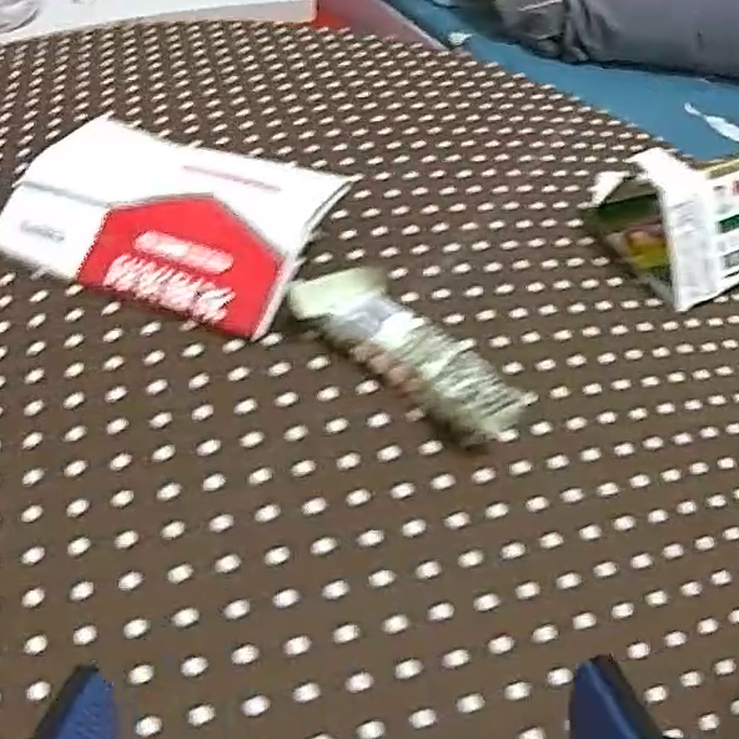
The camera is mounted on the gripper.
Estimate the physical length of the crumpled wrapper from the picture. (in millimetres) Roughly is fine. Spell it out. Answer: Seventy-five millimetres
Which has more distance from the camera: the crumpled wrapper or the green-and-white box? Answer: The green-and-white box
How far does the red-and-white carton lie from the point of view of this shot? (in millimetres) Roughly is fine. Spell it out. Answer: Two hundred twenty-six millimetres
